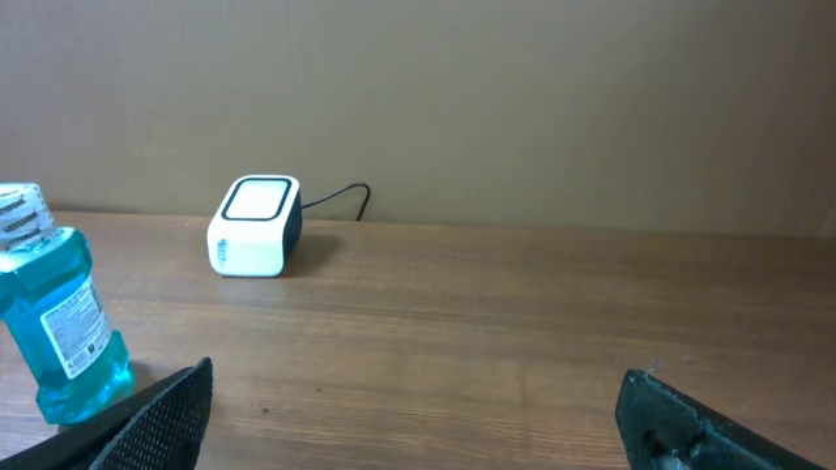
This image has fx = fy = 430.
Would the blue bottle seen at (x=59, y=320) mostly fit inside a crop of the image's right half?
a. no
b. yes
Answer: a.
To touch the white scanner and then the blue bottle seen at (x=59, y=320), should the gripper travel to the right or left?
a. right
b. left
Answer: b.
To bring the white scanner within the gripper's grasp, should the gripper travel toward the camera image's left side?
a. yes
b. no
Answer: a.
If a point cloud filter discards everything beyond a cutoff distance, which of the white scanner or the blue bottle seen at (x=59, y=320) could survive while the other is cut?
a. the white scanner
b. the blue bottle
Answer: b.
